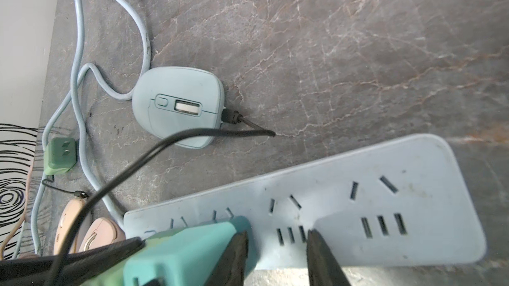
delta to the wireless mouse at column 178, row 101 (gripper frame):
Left by 7.5 cm / up by 3.1 cm / forward by 8.2 cm
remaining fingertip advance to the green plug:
18.8 cm
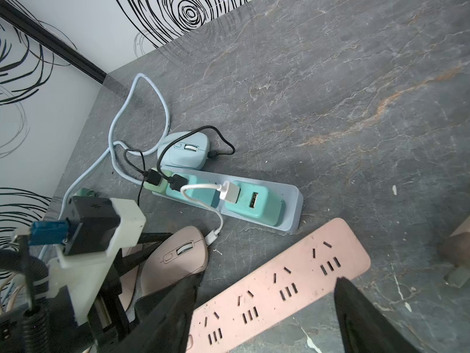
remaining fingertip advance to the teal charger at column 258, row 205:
7.1 cm
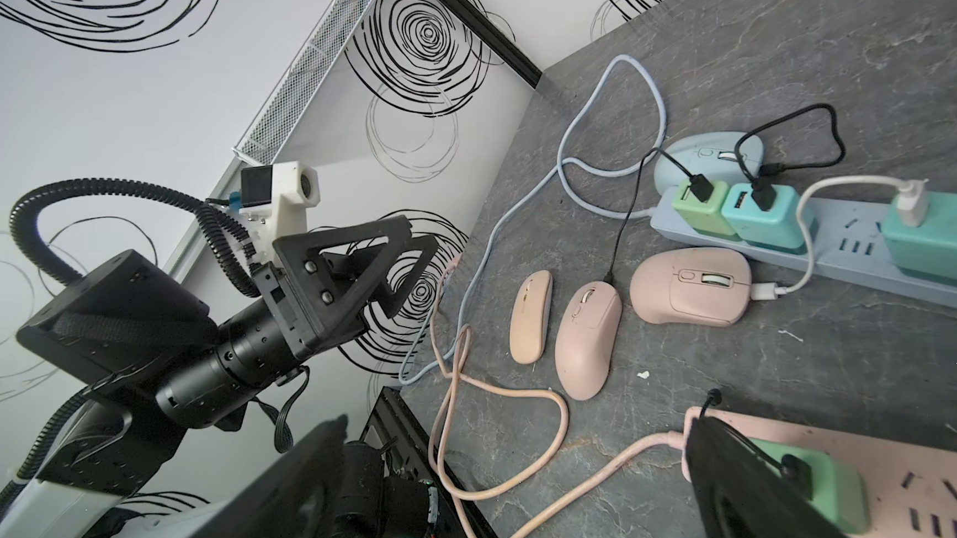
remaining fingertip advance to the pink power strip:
3.2 cm
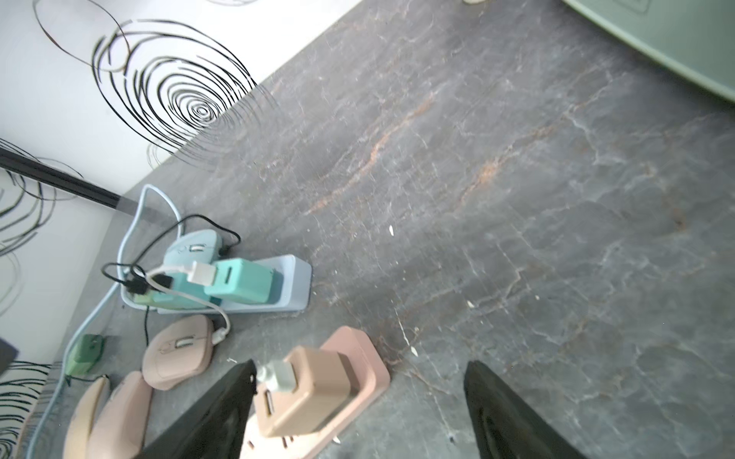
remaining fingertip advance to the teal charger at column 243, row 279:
9.4 cm
